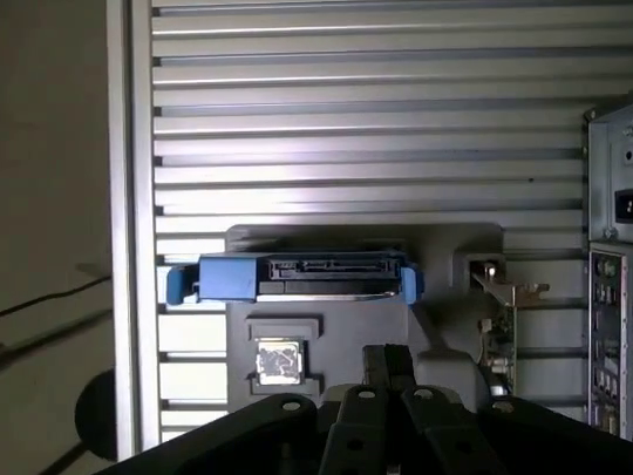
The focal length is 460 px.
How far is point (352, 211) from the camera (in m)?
0.369
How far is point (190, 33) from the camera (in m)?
0.369
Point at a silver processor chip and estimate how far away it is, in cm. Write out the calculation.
Position in the image: (278, 355)
Opposite edges: (256, 362), (303, 362)
Apparent span = 303 - 256 = 47 px
Real span ≈ 3.6 cm
Distance from the camera = focal length × real span / apparent span = 460 × 3.6 / 47 = 35.2 cm
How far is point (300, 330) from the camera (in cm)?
35.6
